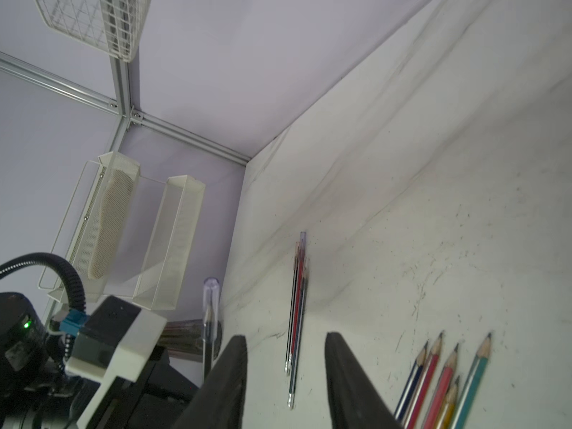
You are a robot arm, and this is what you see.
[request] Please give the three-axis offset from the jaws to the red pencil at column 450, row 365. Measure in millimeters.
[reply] 133 millimetres right, 102 millimetres down and 58 millimetres forward
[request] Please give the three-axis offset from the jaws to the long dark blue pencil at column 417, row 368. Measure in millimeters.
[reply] 117 millimetres right, 123 millimetres down and 69 millimetres forward
